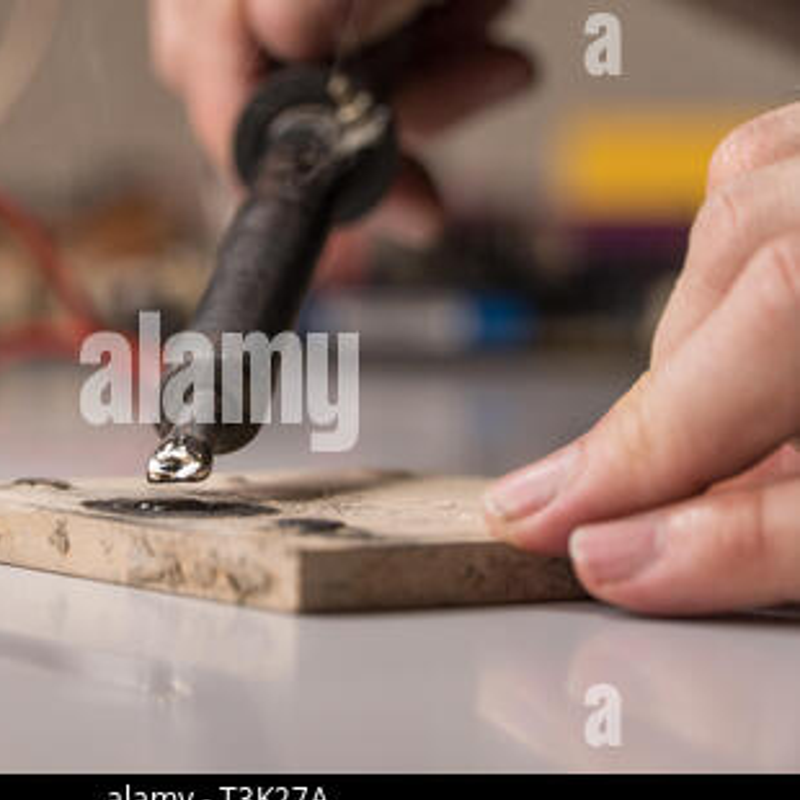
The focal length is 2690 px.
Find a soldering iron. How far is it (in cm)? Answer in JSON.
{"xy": [277, 236], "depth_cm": 38.4}
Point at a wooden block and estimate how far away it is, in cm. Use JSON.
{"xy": [243, 538], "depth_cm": 31.9}
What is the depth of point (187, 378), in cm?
35.5
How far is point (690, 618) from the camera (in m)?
0.32
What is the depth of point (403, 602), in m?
0.32
